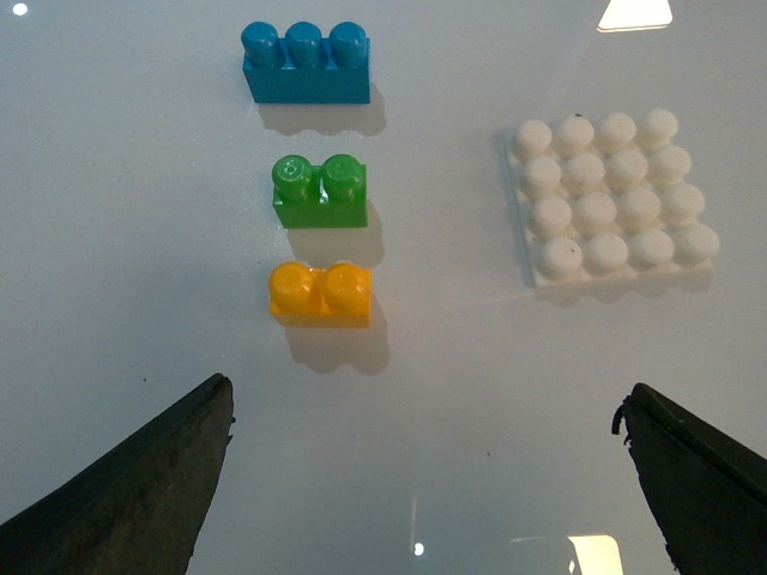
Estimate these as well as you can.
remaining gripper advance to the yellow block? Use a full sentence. The axial distance from the jaws to the yellow block is 16.6 cm.
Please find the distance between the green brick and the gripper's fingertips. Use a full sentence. Measured at the fingertips, my distance to the green brick is 23.5 cm.
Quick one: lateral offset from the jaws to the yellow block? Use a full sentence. The sideways correction needed to align the end effector with the yellow block is 5.3 cm to the left.
